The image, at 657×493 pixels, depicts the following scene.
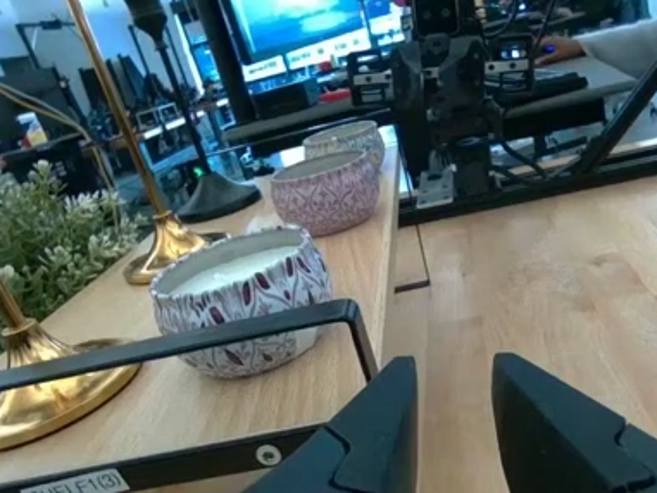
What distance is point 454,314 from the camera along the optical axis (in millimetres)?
493

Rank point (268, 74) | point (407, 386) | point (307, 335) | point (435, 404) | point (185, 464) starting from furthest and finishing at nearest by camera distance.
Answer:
1. point (268, 74)
2. point (435, 404)
3. point (307, 335)
4. point (185, 464)
5. point (407, 386)

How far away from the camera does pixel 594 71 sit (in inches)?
39.35

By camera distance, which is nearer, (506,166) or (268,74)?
(506,166)

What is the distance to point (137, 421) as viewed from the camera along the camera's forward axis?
0.624 feet

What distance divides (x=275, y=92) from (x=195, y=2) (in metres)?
0.207

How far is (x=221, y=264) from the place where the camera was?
22.3 cm

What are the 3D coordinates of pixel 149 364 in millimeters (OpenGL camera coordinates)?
(-70, -47, -230)

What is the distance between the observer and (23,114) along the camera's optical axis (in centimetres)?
430.6

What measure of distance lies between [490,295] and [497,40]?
0.821 ft

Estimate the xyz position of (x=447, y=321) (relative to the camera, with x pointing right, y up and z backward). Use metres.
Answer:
(0.106, -0.067, -0.487)

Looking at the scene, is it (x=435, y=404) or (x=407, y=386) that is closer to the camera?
(x=407, y=386)

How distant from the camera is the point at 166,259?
13.43 inches

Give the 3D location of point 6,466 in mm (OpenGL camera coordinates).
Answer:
(-103, -71, -188)

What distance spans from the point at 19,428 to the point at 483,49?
19.32 inches

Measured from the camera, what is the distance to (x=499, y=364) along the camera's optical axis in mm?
97

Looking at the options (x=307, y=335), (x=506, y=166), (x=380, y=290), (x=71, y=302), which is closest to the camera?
(x=307, y=335)

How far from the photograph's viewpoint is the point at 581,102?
3.147ft

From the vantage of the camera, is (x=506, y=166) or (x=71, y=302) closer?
(x=71, y=302)

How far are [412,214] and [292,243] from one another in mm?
554

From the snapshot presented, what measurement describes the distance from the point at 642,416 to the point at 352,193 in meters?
0.217

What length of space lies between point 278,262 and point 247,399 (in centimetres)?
4.5

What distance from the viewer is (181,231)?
0.356m
